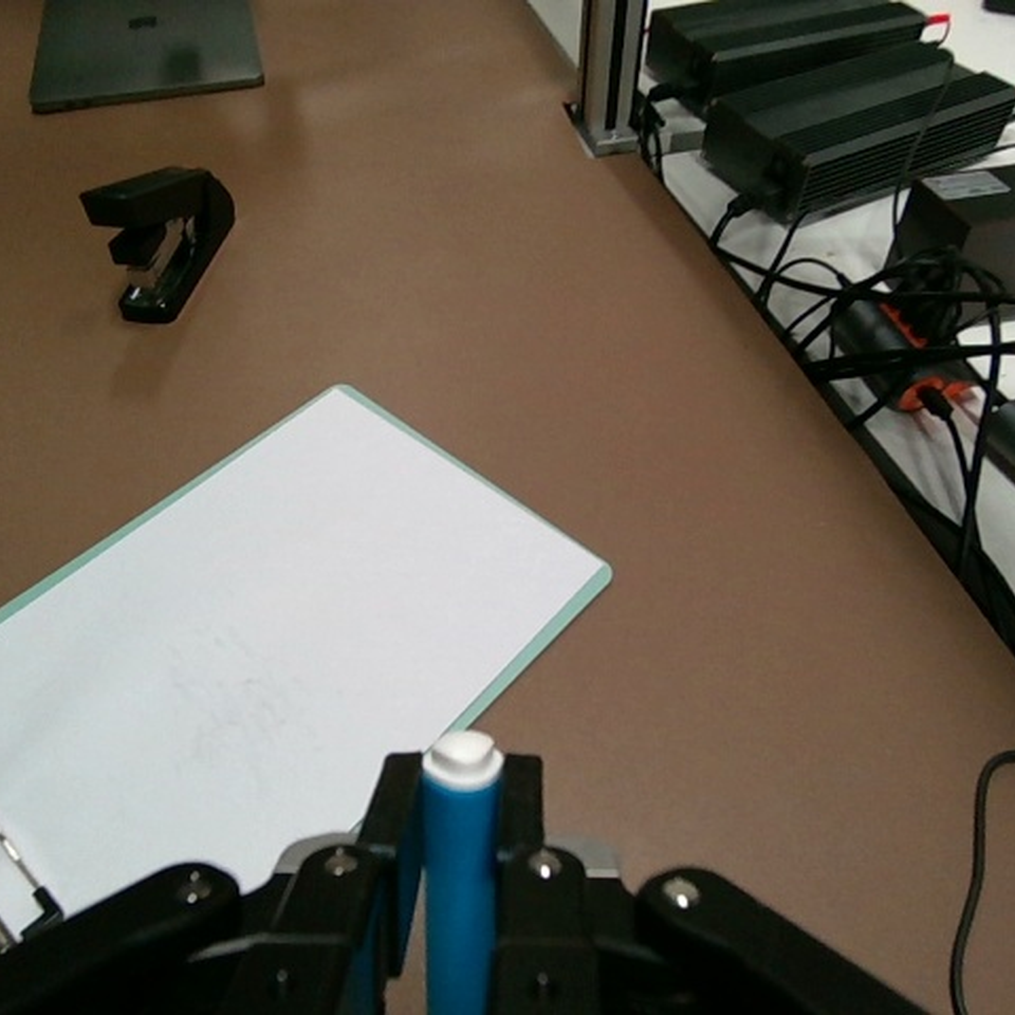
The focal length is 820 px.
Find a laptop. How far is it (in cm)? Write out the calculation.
Location: (104, 51)
Edge pixels: (37, 57), (259, 57)
Size in the image = 259 − 37 = 222 px
Real size ≈ 22.1 cm
Distance from the camera = focal length × real size ÷ size in the image = 820 × 22.1 ÷ 222 = 81.6 cm
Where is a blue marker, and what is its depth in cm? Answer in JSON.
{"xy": [462, 766], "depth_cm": 14.3}
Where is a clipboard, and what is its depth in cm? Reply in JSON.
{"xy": [199, 696], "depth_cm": 38.5}
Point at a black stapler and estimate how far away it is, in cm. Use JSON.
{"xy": [170, 212], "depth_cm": 55.2}
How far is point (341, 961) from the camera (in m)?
0.092
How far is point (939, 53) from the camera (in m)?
0.730
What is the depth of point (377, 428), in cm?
49.8
